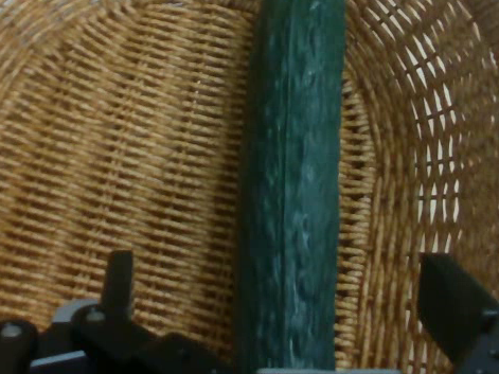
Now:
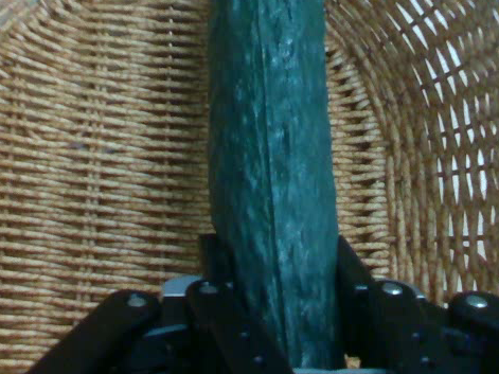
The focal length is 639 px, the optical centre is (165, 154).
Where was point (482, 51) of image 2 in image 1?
[469, 94]
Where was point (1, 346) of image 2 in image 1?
[12, 284]
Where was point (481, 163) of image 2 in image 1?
[456, 191]
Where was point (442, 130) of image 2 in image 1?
[428, 160]
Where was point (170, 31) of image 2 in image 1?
[206, 42]
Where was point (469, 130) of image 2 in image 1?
[451, 162]
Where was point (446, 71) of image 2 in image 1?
[439, 110]
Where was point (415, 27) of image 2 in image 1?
[419, 69]
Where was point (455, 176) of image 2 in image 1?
[433, 200]
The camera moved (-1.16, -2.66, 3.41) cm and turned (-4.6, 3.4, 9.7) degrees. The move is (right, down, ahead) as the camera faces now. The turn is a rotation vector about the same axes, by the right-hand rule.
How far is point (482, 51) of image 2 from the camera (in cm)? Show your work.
Same point in image 1: (469, 94)
Lens distortion: small
With the camera's turn undone = (469, 94) rotated by (4.6, -3.4, -9.7) degrees = (409, -3)
Disparity in x = 409 - 482 = -73 px
Pixels from centre = 409 - 165 = 244 px
Depth = (focal length * move right - pixels from centre * move ahead) / disparity = (639 * (-1.16) - 244 * 3.41) / (-73) = (-741.24 - 832.04) / (-73) = -1573.28 / (-73) = 21.6 cm
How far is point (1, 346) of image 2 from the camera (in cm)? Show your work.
Same point in image 1: (12, 284)
Lens distortion: small
With the camera's turn undone = (12, 284) rotated by (4.6, -3.4, -9.7) degrees = (-6, 260)
Disparity in y = 260 - 346 = -86 px
Pixels from centre = 260 - 154 = 106 px
Depth = (focal length * move down - pixels from centre * move ahead) / disparity = (639 * (-2.66) - 106 * 3.41) / (-86) = (-1699.74 - 361.46) / (-86) = -2061.2 / (-86) = 24.0 cm
